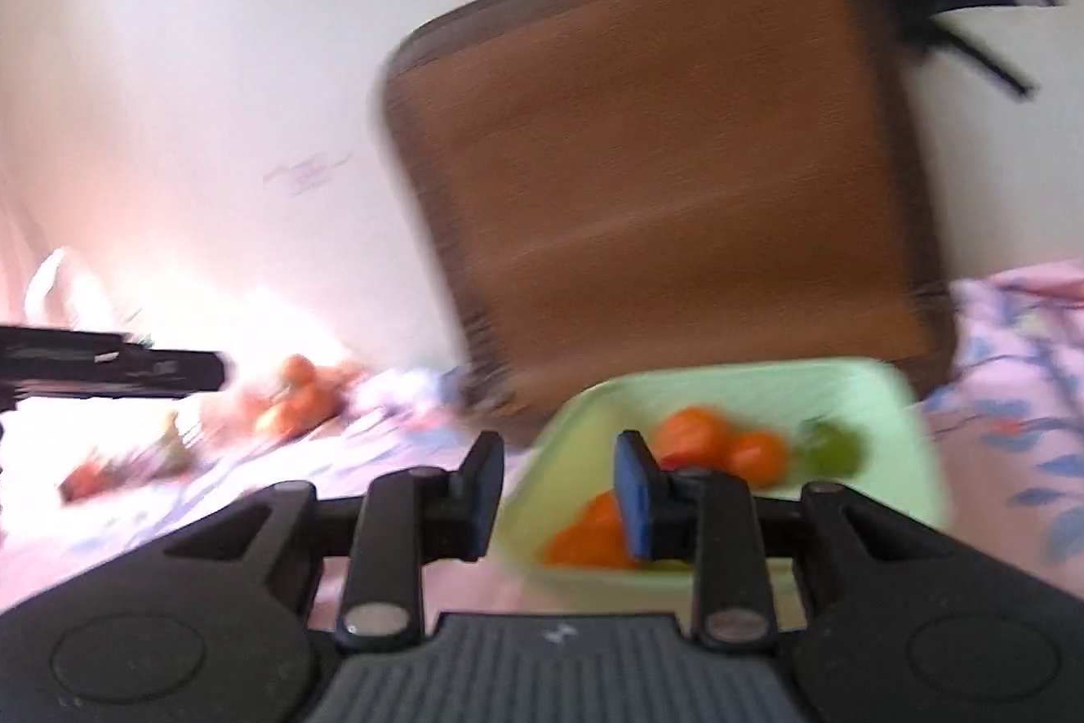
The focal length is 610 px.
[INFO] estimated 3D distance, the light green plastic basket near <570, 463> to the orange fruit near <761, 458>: 96 mm
